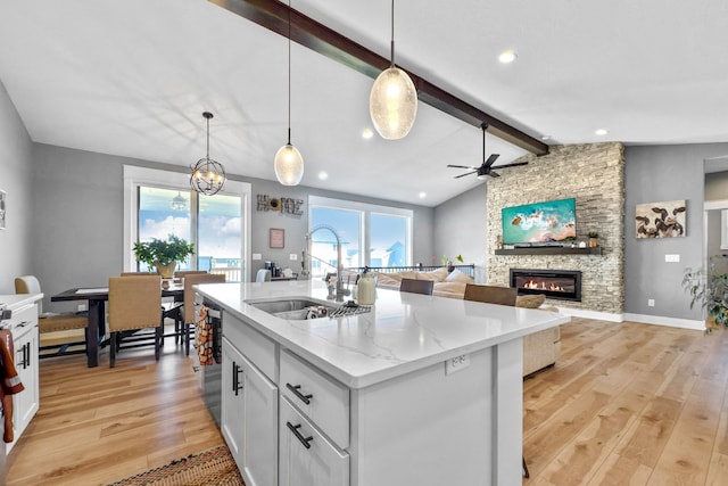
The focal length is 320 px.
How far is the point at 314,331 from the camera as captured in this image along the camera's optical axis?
1.12m

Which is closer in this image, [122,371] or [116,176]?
[122,371]

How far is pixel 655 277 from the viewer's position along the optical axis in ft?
17.1

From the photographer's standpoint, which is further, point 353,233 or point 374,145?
point 353,233

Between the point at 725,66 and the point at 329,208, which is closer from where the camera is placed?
the point at 725,66

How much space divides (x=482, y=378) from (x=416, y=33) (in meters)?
2.94

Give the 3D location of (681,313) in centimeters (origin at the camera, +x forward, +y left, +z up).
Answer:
(493, -497, -110)

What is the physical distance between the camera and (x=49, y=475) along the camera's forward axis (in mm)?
1649

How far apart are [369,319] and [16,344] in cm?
204

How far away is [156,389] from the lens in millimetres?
2650

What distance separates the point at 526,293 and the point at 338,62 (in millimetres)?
5739

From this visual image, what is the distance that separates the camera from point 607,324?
5082 mm

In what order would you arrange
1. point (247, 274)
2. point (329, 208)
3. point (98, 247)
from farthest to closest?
point (329, 208), point (247, 274), point (98, 247)

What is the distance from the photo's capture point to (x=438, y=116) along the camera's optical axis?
484 centimetres

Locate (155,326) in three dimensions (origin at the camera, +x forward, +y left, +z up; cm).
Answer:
(334, 221, -88)

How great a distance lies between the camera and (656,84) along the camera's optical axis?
3.26 meters

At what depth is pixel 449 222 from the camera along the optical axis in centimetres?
898

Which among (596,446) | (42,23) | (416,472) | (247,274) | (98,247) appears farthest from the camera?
(247,274)

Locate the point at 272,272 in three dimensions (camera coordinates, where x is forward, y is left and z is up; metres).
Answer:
(6.10, 1.77, -0.57)

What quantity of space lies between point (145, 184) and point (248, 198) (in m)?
1.63

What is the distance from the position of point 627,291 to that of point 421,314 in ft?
19.4

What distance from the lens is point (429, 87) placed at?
3.84 metres

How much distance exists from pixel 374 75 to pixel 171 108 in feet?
8.23
